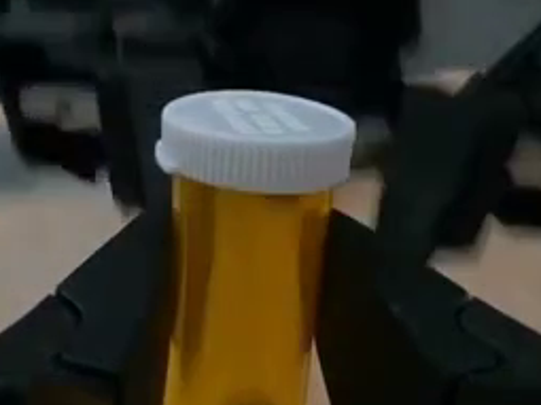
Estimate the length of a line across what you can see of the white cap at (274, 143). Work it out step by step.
True span: about 2.6 cm
Endpoints: (161, 130), (351, 152)
Span in the image = sqrt((351 - 161)^2 + (152 - 130)^2) = 191 px
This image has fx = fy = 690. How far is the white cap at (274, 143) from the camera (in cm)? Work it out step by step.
Depth = focal length * true span / span in the image = 690 * 2.6 / 191 = 9.4 cm
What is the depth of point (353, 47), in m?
0.188
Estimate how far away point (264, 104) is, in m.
0.100
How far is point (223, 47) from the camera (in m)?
0.193
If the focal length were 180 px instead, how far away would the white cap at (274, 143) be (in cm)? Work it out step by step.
Depth = focal length * true span / span in the image = 180 * 2.6 / 191 = 2.5 cm
